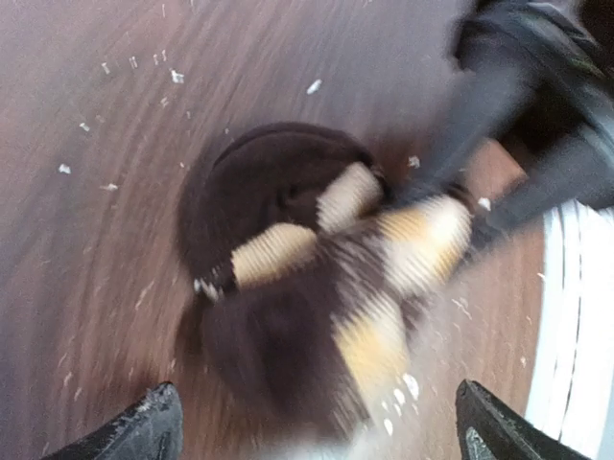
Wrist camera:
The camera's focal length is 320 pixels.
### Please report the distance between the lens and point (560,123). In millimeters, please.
84

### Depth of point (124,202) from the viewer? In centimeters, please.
11.3

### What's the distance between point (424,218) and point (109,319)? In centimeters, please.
11.7

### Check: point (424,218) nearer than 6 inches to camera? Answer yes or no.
Yes.

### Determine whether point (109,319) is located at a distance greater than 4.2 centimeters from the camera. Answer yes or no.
Yes.

